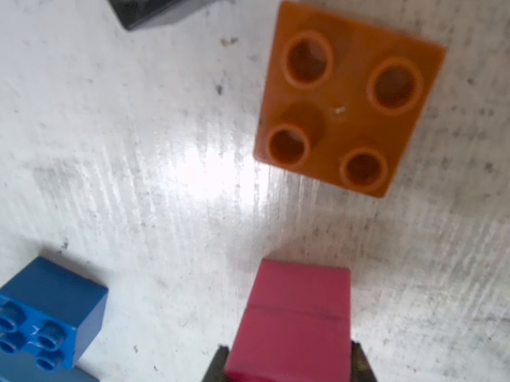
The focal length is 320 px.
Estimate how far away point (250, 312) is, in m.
0.10
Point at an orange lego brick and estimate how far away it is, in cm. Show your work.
Pixel: (352, 73)
Edge pixels: (266, 77), (415, 123)
Size in pixels = √((415 - 266)² + (123 - 77)²) = 156 px
Real size ≈ 3.1 cm
Depth = focal length · real size / size in pixels = 320 · 3.1 / 156 = 6.4 cm
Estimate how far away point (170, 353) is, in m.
0.15
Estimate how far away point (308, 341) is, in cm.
8.9
